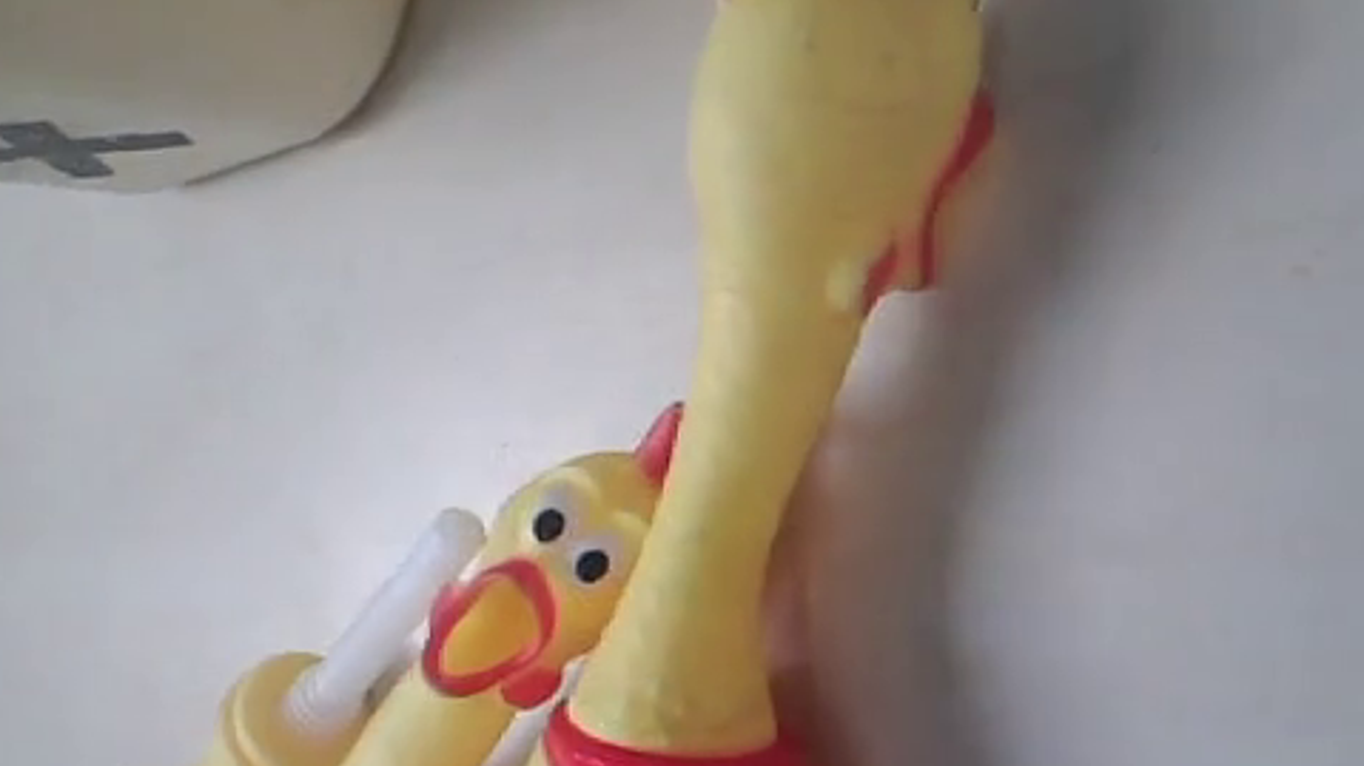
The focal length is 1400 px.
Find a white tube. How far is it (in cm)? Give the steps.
Location: (328, 693)
Edge pixels: (300, 730), (476, 522)
Span in the image = √((476 - 300)² + (730 - 522)²) = 272 px
Real span ≈ 7.0 cm
Depth = focal length · real span / span in the image = 1400 · 7.0 / 272 = 36.0 cm
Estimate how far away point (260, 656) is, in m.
0.402
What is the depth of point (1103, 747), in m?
0.244
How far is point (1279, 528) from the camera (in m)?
0.224
